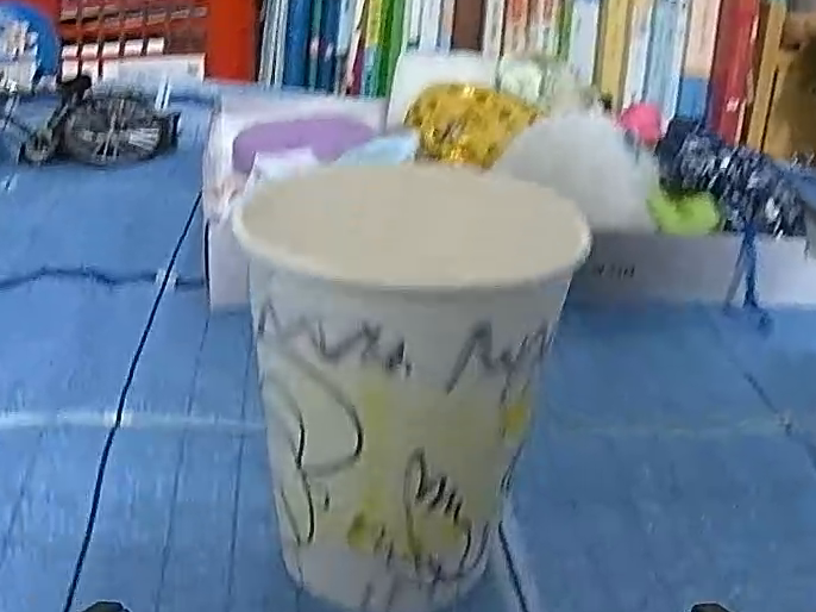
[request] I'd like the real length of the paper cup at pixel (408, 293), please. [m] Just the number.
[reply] 0.105
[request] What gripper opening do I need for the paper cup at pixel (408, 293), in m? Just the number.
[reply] 0.059
